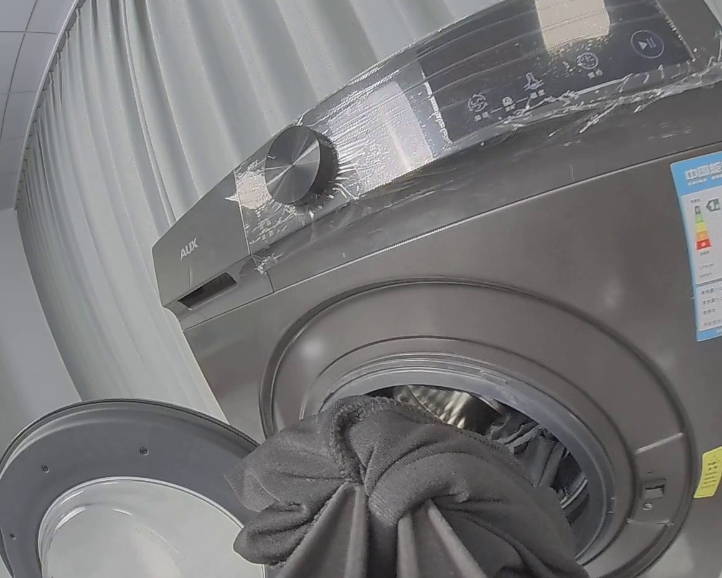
pixel [335, 138] observed depth: 8.8 inches
distance from camera to pixel [604, 56]: 5.0 inches
distance from pixel [238, 440] to pixel [294, 372]: 4.7 inches
pixel [378, 471] z-depth: 3.0 inches
estimated depth of pixel [609, 459]: 7.6 inches
